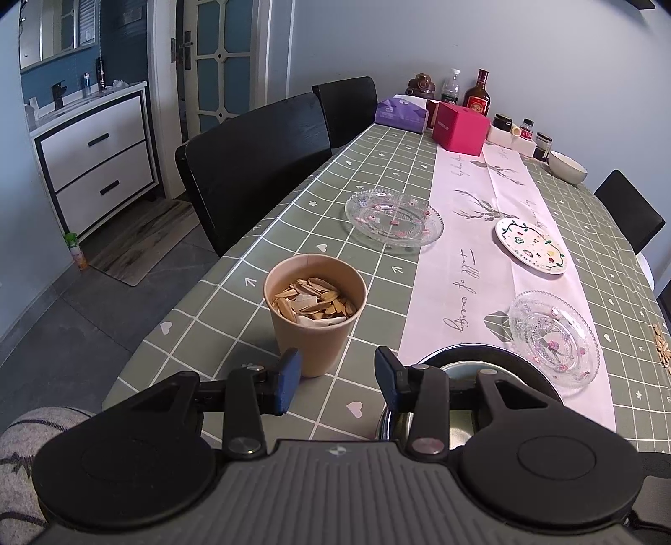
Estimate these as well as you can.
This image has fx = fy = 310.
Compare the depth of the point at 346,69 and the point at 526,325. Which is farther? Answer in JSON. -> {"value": "point at 346,69"}
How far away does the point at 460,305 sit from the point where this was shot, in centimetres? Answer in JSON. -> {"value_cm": 34.2}
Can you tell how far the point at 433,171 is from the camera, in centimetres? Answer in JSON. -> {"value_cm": 62.3}
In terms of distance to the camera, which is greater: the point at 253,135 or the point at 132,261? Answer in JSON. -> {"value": "point at 132,261"}
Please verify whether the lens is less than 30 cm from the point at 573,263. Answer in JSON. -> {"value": false}
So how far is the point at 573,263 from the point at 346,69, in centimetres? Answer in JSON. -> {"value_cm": 105.1}
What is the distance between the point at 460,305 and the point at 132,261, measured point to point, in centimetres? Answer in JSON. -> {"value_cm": 153.0}
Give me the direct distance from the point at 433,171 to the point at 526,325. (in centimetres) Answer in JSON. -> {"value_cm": 41.3}
